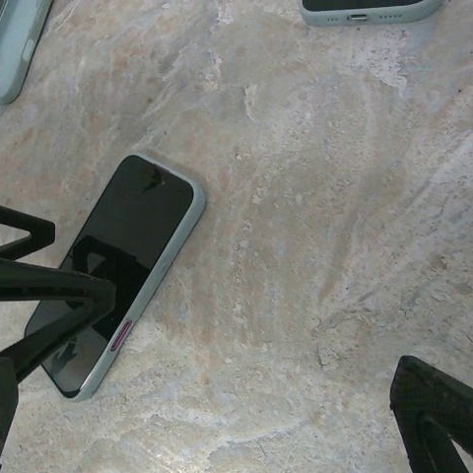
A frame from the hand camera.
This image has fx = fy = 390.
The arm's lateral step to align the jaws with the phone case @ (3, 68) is 20.6 centimetres left.
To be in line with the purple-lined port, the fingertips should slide 4.4 centimetres left.
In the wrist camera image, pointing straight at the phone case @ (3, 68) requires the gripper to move up.
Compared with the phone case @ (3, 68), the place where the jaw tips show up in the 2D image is lower.
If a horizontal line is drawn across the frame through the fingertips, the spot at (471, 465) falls below it.
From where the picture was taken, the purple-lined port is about 22.1 centimetres away.
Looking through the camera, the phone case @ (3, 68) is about 39.3 centimetres away.
